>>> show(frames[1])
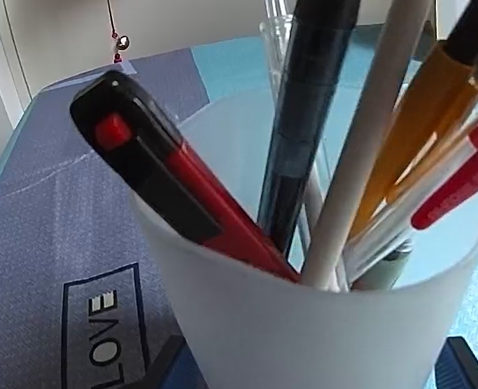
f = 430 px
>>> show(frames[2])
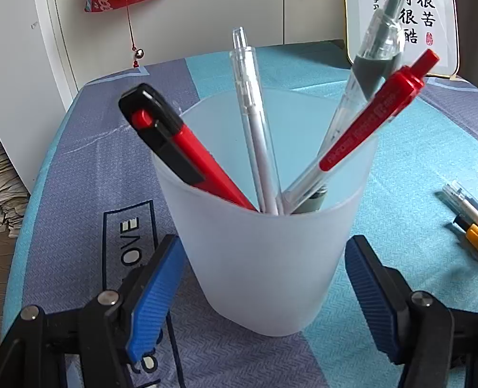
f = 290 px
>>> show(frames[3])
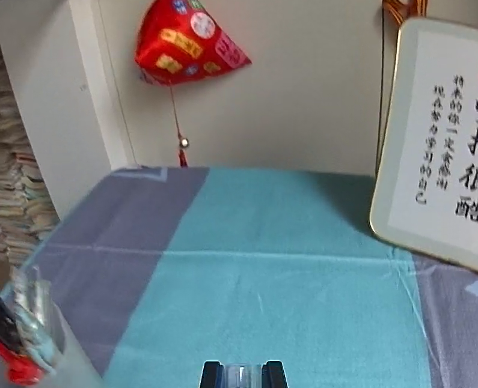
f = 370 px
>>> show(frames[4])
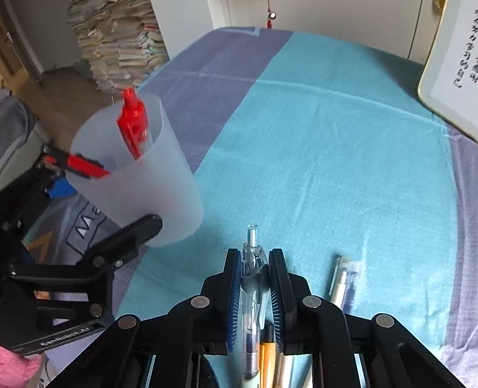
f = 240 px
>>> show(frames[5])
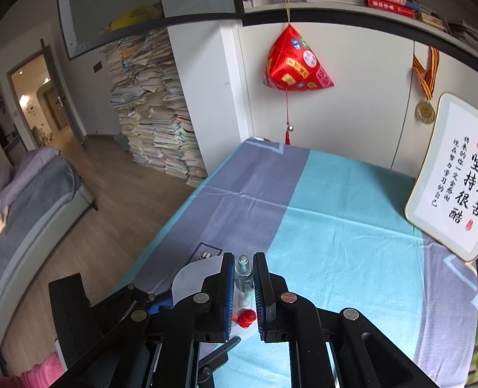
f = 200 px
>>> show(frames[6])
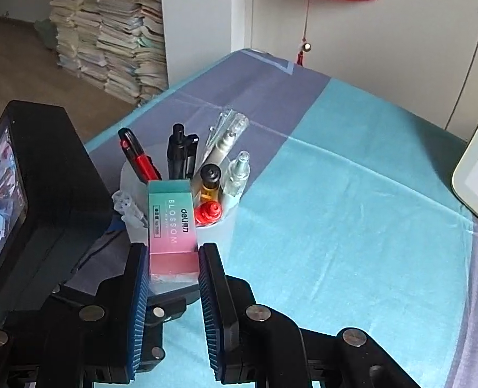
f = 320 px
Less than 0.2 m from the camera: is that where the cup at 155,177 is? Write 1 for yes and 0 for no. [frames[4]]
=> 1
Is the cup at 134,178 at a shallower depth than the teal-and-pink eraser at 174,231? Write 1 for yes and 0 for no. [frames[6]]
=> 0
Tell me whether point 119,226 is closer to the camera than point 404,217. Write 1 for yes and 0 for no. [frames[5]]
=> 0
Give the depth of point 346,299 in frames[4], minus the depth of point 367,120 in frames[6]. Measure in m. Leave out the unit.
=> -0.268
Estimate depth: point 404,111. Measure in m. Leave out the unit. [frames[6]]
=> 0.435
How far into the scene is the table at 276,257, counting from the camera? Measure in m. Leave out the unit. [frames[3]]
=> 0.352
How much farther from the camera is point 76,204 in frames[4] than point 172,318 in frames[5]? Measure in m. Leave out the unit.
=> 0.162
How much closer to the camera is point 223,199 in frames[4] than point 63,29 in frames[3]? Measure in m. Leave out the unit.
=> 0.422
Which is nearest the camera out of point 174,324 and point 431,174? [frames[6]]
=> point 174,324
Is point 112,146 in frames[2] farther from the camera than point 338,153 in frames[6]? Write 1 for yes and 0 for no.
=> 0
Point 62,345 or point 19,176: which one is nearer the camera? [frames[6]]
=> point 62,345
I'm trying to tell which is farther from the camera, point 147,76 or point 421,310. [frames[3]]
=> point 147,76
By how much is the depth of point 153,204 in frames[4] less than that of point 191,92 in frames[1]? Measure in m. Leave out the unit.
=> 0.207
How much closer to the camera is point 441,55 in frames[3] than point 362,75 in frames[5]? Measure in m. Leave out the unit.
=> 0.098
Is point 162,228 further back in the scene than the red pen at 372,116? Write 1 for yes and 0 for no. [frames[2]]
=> 1
